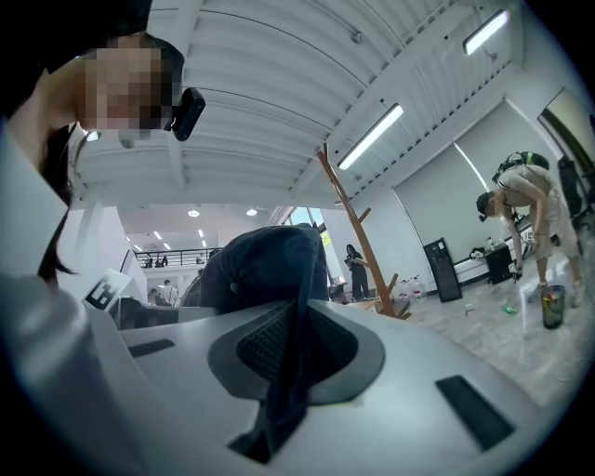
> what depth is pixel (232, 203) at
2.34 m
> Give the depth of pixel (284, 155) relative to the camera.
2.00 m
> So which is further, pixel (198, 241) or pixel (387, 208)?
Pixel (198, 241)
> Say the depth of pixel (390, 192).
2.99 m
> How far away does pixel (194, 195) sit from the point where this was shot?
1.89 m
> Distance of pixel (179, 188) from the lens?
1.70 m
